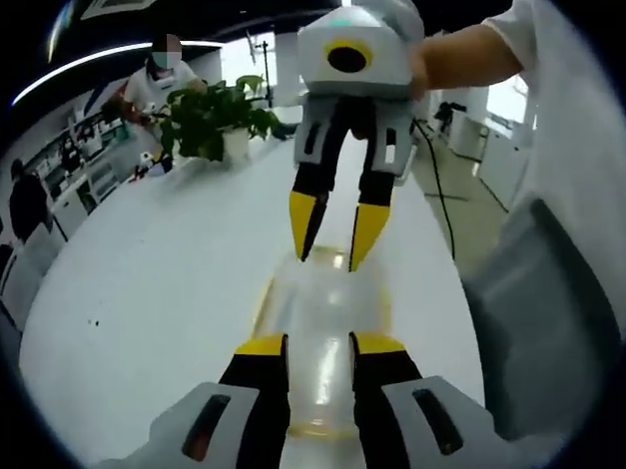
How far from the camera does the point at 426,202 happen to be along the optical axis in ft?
1.344

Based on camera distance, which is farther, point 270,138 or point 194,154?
point 270,138

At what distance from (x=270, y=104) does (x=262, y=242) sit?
2098 millimetres

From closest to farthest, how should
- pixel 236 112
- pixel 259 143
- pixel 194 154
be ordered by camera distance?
pixel 236 112
pixel 194 154
pixel 259 143

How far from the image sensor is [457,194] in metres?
1.962

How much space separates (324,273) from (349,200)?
0.625 ft

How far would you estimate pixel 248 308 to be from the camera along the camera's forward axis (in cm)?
24.8

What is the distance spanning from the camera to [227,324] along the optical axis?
9.06 inches

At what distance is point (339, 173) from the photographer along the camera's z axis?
1.677 feet

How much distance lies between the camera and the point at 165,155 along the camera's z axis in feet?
2.219

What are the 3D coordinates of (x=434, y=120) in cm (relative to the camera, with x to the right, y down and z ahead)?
(260.7, -247.5, 353.0)

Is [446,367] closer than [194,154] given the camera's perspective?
Yes

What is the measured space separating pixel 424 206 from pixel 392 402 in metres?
0.424

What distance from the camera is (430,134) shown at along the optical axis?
371.5cm

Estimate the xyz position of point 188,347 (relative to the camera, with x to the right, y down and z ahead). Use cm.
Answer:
(-15.6, 14.0, 20.2)

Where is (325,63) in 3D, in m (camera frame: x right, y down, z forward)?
(0.008, -0.114, 0.107)

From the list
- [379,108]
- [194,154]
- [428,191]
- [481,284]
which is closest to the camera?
[379,108]

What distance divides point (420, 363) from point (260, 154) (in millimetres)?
685

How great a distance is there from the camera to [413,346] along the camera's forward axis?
198 millimetres

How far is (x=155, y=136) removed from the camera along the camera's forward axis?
36.20 inches

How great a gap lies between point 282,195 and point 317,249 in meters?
0.180

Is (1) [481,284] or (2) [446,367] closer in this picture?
(2) [446,367]

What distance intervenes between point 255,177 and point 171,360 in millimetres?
453
